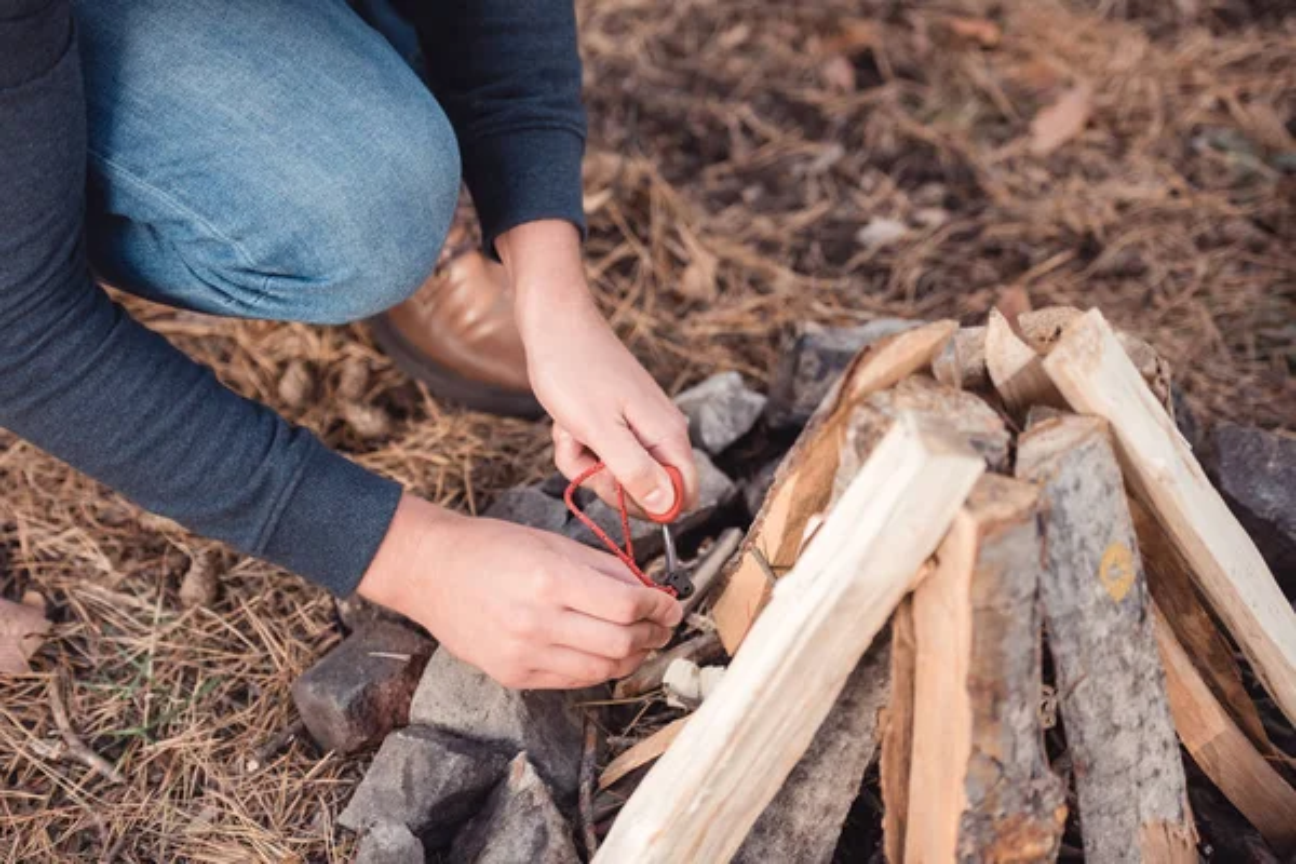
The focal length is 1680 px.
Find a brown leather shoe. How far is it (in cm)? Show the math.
Position in the image: (463, 333)
Edge pixels: (433, 275), (502, 413)
Span in the image = √((502 - 433)² + (413 - 275)²) = 154 px
Real span ≈ 11.1 cm
Depth = focal length · real span / span in the image = 1680 · 11.1 / 154 = 121.1 cm
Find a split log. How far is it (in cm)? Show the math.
Position in the image: (813, 478)
Edge pixels: (718, 629), (934, 322)
Span in the image = √((934 - 718)² + (629 - 322)²) = 375 px
Real span ≈ 18.6 cm
Depth = focal length · real span / span in the image = 1680 · 18.6 / 375 = 83.3 cm
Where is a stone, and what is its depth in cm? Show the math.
Position in the image: (424, 785)
Edge pixels: (338, 817), (506, 757)
Span in the image = √((506 - 338)² + (817 - 757)²) = 178 px
Real span ≈ 9.8 cm
Depth = focal length · real span / span in the image = 1680 · 9.8 / 178 = 92.5 cm
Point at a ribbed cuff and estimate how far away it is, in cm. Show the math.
Position in the image: (333, 521)
Edge pixels: (303, 575), (359, 467)
Span in the image = √((359 - 303)² + (575 - 467)²) = 122 px
Real span ≈ 6.4 cm
Depth = focal length · real span / span in the image = 1680 · 6.4 / 122 = 88.1 cm
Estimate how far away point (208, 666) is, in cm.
104.6
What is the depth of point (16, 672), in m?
1.026
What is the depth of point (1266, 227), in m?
1.417
